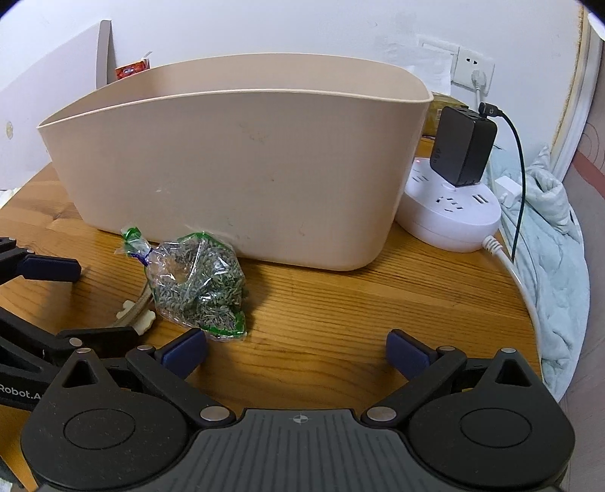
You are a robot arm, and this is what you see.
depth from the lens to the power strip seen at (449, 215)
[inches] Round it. Estimated at 8in.
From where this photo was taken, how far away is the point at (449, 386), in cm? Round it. Looks like 7cm.
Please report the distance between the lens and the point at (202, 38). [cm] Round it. The point at (202, 38) sits about 48cm away.
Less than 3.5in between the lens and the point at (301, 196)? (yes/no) No.
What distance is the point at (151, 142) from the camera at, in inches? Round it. About 5in from the camera.
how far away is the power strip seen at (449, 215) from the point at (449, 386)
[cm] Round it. They're about 16cm apart.
